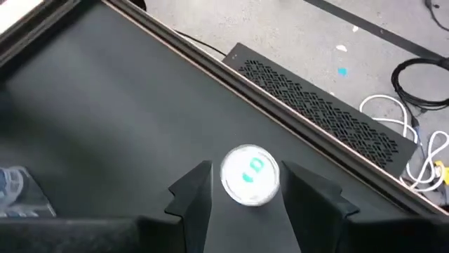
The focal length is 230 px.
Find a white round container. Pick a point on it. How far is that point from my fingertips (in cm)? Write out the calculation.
Where the fingertips would meet: pixel (246, 166), depth ≈ 10.9 cm
White round container: pixel (250, 174), depth ≈ 20.6 cm
Ahead = object depth - fingertip depth = 20.6 - 10.9 = 9.7 cm
Right of the fingertips ≈ 1.3 cm
Down from the fingertips ≈ 2.4 cm
Total distance = sqrt(ahead^2 + right^2 + down^2) = sqrt(9.7^2 + 1.3^2 + 2.4^2) = 10.1 cm
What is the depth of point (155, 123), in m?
0.387
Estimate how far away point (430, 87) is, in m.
1.202
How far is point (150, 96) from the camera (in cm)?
40.6
